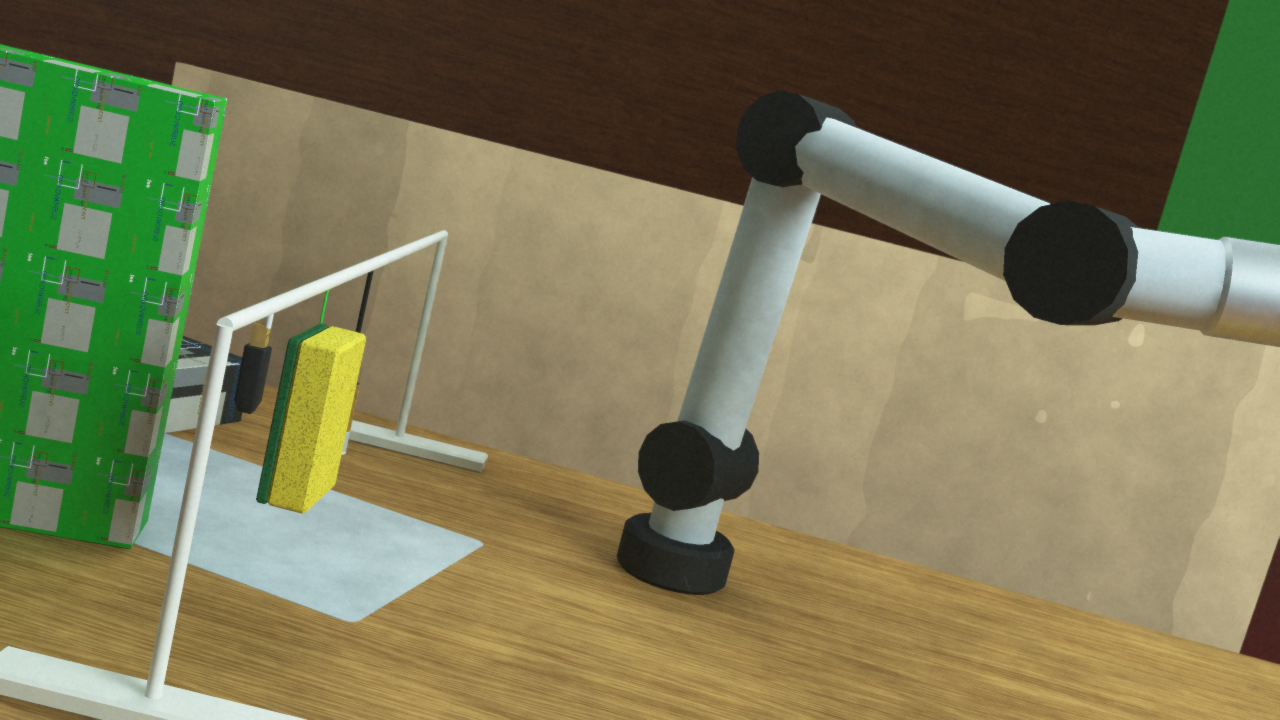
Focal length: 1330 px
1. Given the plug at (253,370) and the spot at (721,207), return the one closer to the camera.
The plug at (253,370).
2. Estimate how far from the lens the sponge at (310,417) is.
73.6cm.
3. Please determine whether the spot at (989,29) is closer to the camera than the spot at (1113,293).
No.
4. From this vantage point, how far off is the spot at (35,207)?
77.6cm.
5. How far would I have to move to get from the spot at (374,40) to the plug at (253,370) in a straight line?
352.0cm.
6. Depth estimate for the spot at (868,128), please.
488.9cm.
